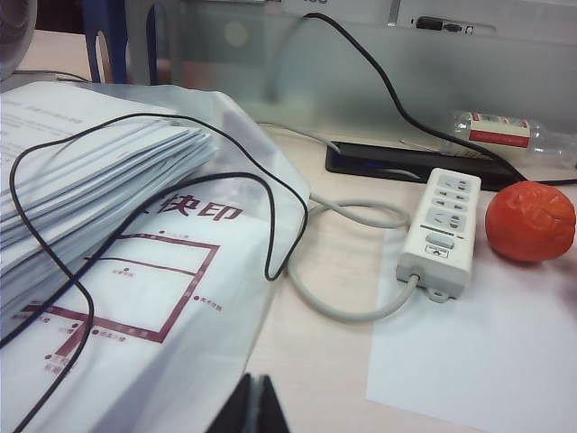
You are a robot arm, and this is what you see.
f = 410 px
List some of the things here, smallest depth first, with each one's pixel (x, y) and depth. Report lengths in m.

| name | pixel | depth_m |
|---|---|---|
| white plastic bag | [182, 298] | 0.271 |
| stack of paper | [75, 193] | 0.288 |
| white paper sheet | [501, 356] | 0.292 |
| white power strip | [438, 248] | 0.339 |
| red round fruit | [526, 221] | 0.359 |
| black flat device | [360, 160] | 0.548 |
| clear plastic bottle | [514, 139] | 0.567 |

